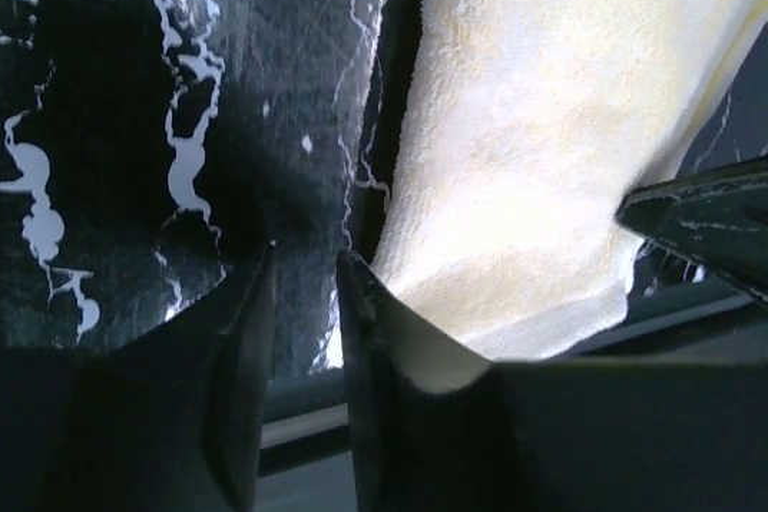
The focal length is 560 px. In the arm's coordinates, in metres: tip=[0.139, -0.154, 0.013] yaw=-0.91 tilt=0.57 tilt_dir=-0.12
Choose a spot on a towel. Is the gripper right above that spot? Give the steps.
Towel: pixel (568, 85)
Where the gripper would land: (294, 248)
Gap right in the picture ≈ 0.078 m
Gap up in the picture ≈ 0.042 m
Picture right, in the arm's axes = (cos(yaw), sin(yaw)) = (cos(-0.91), sin(-0.91)) = (0.614, -0.790)
Picture up, in the arm's axes = (-sin(yaw), cos(yaw)) = (0.790, 0.614)
Move = gap right * picture right + gap up * picture up = 0.078 * (0.614, -0.790) + 0.042 * (0.790, 0.614) = (0.081, -0.036) m
New position = tip + move = (0.139, -0.154) + (0.081, -0.036) = (0.220, -0.190) m
Distance to move = sqrt(0.081^2 + (-0.036)^2) = 0.089 m
Lined up (within 0.02 m)? 0.089 >= 0.02, so no
